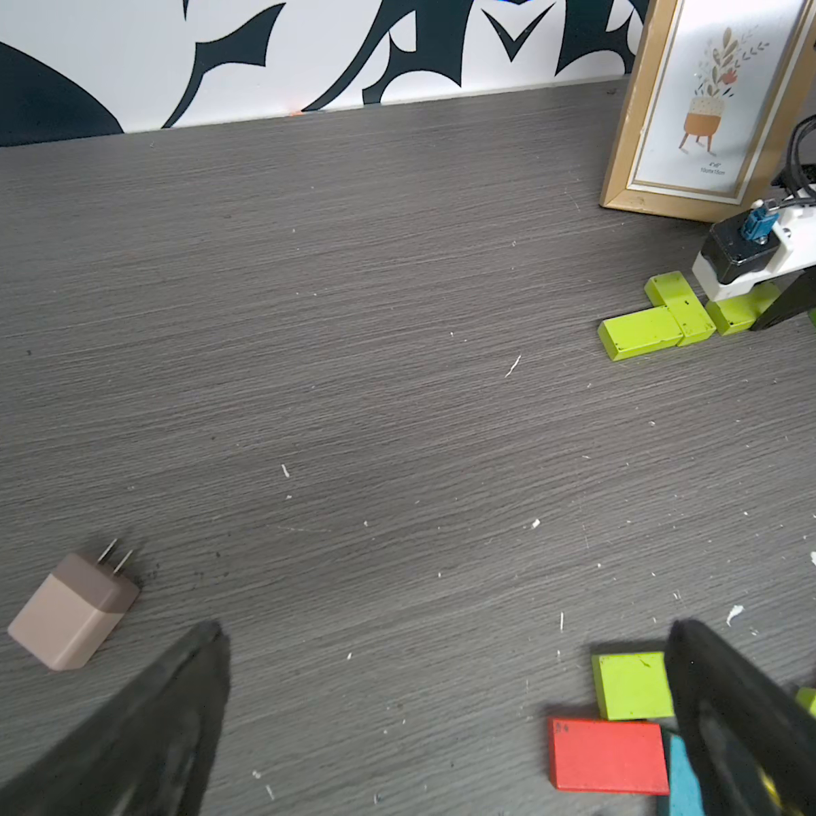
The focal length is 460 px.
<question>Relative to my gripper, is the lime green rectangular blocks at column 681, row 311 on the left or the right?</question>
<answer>right</answer>
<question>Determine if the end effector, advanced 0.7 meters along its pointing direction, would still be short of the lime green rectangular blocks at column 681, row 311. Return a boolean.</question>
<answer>false</answer>
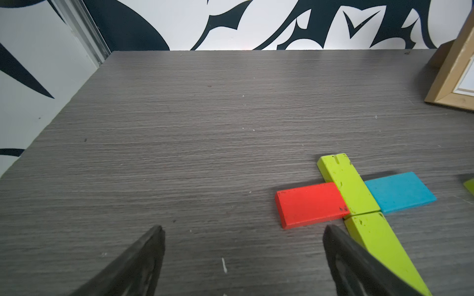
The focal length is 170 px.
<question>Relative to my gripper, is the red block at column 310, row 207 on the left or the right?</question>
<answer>right</answer>
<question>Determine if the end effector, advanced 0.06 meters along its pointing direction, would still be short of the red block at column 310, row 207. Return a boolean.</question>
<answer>false</answer>
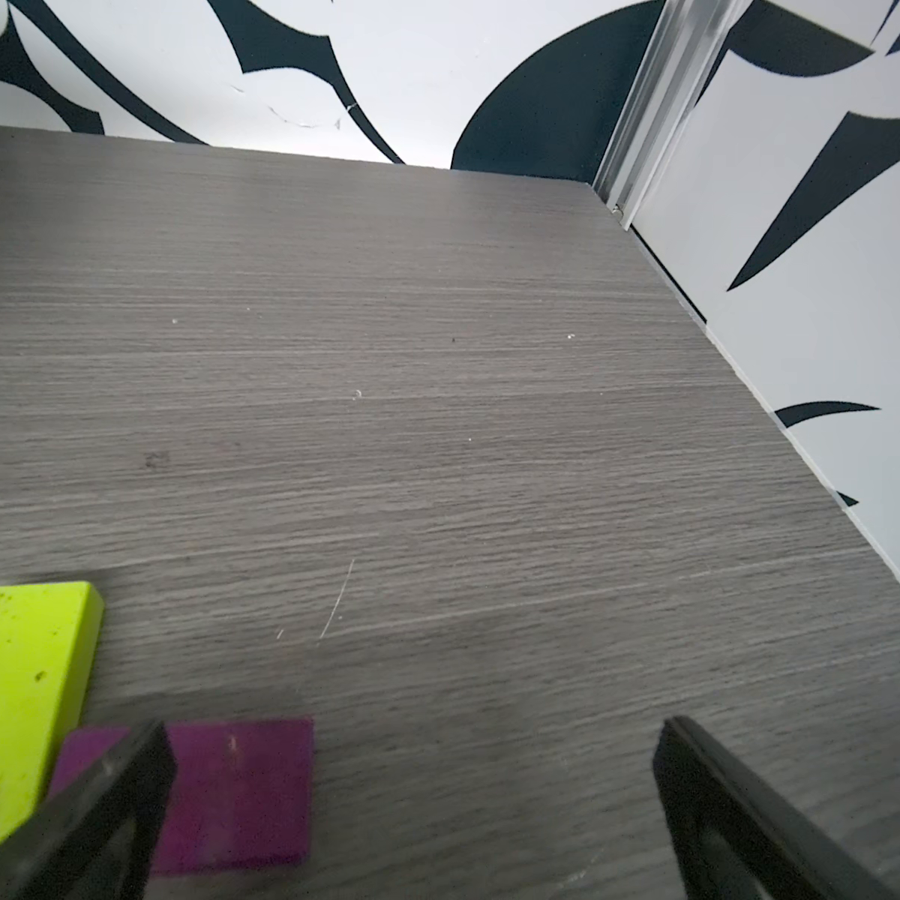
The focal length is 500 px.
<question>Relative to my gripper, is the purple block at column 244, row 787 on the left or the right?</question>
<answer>left</answer>
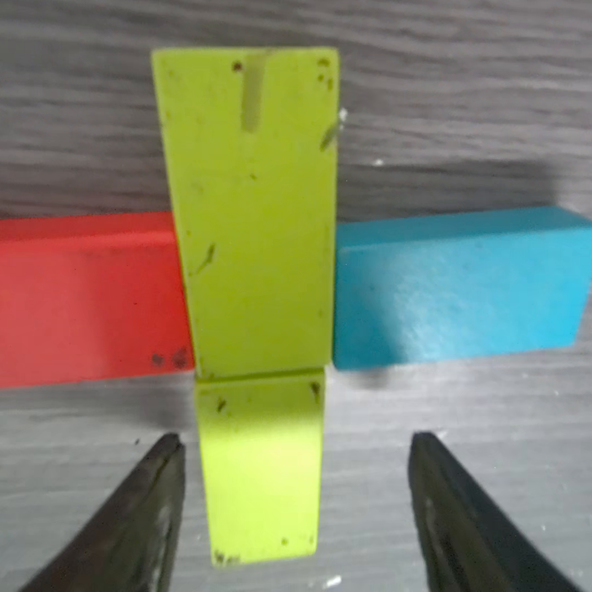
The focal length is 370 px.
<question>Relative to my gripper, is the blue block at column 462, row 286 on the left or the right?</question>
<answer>right</answer>
